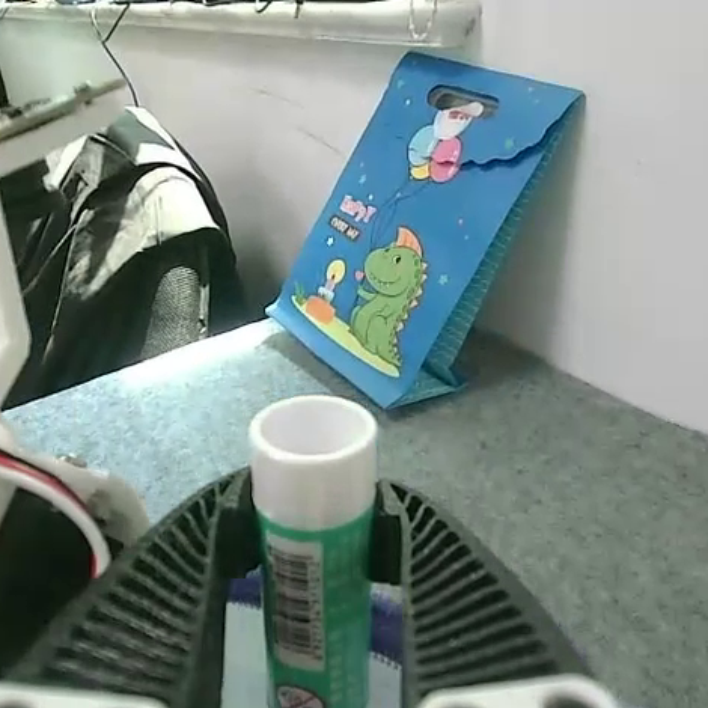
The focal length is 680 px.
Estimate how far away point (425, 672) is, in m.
0.080
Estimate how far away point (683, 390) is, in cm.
47.6
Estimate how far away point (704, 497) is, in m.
0.429
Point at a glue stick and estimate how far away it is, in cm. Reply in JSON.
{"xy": [309, 567], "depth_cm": 11.5}
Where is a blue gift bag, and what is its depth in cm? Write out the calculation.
Position in the image: (440, 226)
Endpoints: (348, 381), (486, 68)
Size in pixels = sqrt((486 - 348)^2 + (381 - 68)^2) = 342 px
Physical size: about 25.6 cm
Distance from the camera = focal length * physical size / size in pixels = 680 * 25.6 / 342 = 50.9 cm
